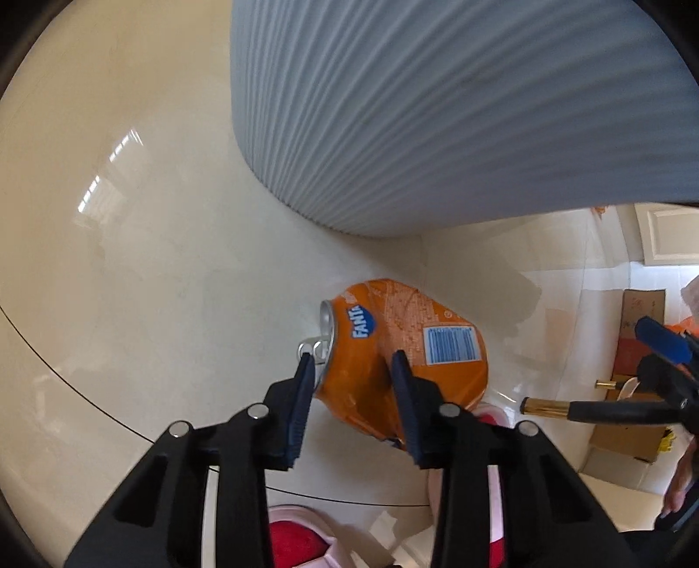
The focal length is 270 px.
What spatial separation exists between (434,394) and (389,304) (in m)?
0.052

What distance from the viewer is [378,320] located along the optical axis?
0.121 meters

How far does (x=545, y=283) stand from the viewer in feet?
0.928

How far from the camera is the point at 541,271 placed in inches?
11.00

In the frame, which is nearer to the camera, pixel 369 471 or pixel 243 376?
pixel 243 376

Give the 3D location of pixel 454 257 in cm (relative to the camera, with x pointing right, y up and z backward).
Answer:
(8.4, 2.9, -21.1)

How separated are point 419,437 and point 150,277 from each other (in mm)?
158

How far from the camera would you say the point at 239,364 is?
0.147 metres

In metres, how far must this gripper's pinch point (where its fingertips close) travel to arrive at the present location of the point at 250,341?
0.063

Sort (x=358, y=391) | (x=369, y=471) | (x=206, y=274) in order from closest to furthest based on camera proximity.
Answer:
(x=358, y=391) → (x=206, y=274) → (x=369, y=471)

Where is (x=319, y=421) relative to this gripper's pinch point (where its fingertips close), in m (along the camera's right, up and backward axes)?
(-0.021, -0.047, -0.025)

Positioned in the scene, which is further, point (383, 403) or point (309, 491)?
point (309, 491)

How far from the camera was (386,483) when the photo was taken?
0.592 ft

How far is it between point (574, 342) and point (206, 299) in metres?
0.502

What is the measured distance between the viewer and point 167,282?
13.0 cm

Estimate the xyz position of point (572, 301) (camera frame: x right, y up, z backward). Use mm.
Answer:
(354, -14, -326)

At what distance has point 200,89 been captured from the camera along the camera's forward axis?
13.0cm

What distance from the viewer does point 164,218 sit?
12.9cm

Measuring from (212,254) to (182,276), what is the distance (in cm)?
2.3

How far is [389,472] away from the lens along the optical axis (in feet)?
0.595

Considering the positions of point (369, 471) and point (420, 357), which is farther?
point (369, 471)

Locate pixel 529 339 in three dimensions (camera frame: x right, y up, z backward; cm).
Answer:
(20.7, -5.5, -26.3)

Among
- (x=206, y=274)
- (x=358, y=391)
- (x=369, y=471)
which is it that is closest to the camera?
(x=358, y=391)

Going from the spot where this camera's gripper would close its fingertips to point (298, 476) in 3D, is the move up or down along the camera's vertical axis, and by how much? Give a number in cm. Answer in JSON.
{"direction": "down", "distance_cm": 9.2}

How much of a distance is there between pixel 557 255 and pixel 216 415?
1.420 ft

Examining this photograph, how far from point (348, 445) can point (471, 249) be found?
188 mm

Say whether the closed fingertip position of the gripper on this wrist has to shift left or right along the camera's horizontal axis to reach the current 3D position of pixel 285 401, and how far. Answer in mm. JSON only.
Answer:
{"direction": "left", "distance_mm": 22}
